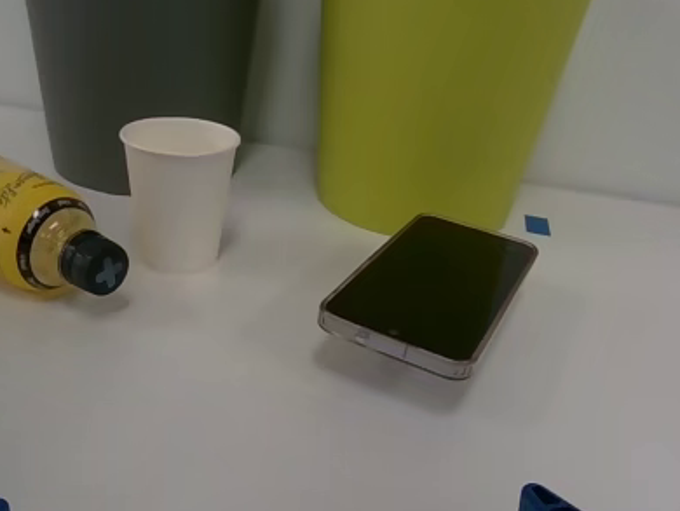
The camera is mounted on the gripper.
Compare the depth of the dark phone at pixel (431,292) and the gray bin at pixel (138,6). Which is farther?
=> the gray bin
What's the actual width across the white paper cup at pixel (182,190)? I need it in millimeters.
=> 60 millimeters
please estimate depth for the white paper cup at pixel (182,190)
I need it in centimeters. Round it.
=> 40 centimeters
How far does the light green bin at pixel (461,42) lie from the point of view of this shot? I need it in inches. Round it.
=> 17 inches
